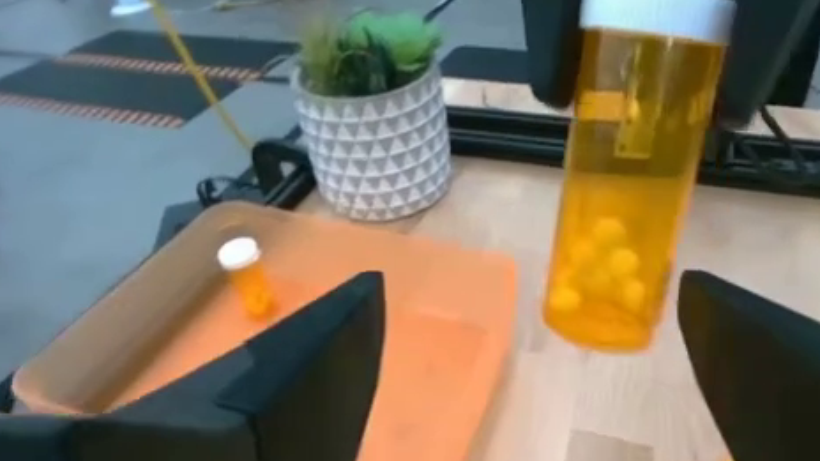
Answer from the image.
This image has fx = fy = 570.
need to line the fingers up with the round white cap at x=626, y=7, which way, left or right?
right

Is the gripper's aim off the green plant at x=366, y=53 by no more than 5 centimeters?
No

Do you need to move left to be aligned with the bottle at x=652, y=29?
No

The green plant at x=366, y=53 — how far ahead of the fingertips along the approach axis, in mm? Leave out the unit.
368

